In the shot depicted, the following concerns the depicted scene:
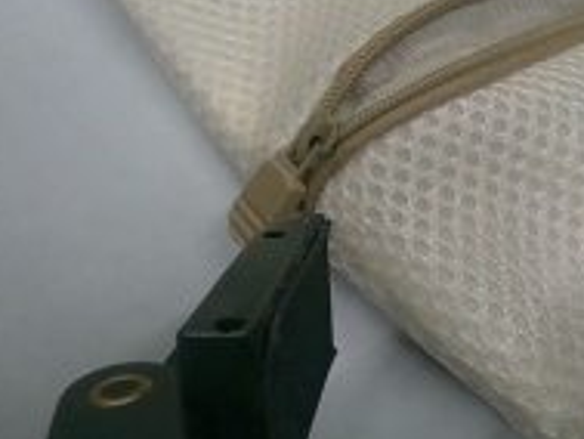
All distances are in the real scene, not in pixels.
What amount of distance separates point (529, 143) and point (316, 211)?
0.042 metres

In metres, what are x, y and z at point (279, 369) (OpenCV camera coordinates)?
(-0.001, 0.017, 0.077)

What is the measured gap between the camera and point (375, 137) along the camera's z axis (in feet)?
0.395

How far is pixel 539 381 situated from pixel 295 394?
0.046m

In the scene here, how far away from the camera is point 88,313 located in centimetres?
13.3

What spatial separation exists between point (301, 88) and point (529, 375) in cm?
6.8

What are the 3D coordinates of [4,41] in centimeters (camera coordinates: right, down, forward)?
(-6.1, -3.9, 16.4)

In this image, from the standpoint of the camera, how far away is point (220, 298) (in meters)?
0.081

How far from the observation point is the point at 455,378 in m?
0.120

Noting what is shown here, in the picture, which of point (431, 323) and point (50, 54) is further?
point (50, 54)

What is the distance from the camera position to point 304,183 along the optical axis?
0.376 feet

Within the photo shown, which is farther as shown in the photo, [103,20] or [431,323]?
[103,20]

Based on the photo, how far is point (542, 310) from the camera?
0.100m

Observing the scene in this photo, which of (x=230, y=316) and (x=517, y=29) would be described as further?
(x=517, y=29)

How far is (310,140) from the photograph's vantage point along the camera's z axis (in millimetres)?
123

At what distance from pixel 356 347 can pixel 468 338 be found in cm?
2.2

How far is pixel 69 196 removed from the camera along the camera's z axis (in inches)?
5.70

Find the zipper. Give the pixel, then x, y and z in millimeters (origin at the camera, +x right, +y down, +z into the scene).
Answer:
(523, 29), at (47, -39, 130)
